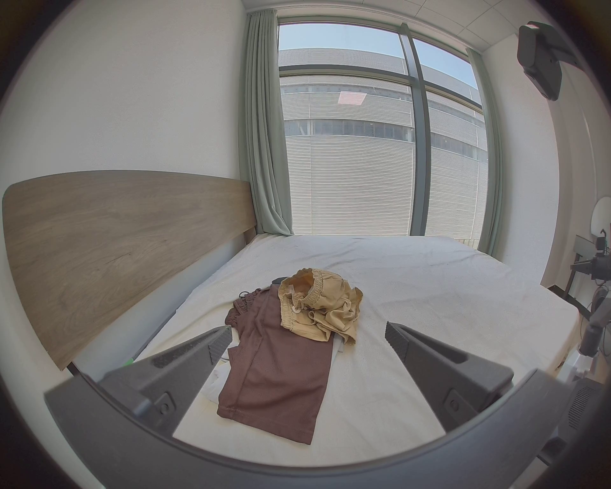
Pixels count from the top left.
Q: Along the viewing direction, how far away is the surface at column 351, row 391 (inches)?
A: 10.4 inches
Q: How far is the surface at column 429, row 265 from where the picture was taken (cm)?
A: 79.4 centimetres
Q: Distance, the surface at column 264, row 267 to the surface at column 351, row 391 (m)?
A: 0.656 metres
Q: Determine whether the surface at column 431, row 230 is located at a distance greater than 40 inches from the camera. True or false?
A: true
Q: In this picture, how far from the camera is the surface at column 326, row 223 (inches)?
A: 61.5 inches
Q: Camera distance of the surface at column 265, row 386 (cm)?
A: 25.4 centimetres
